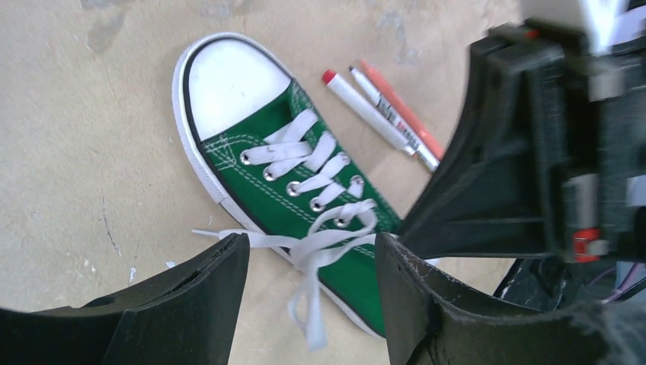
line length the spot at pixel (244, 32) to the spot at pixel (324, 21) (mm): 72
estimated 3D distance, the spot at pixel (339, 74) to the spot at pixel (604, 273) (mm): 419
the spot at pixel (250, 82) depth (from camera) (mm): 198
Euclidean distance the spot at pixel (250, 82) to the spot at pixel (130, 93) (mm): 79
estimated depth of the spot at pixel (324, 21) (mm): 275
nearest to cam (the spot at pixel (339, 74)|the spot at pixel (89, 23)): spot at pixel (89, 23)
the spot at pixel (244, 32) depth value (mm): 243
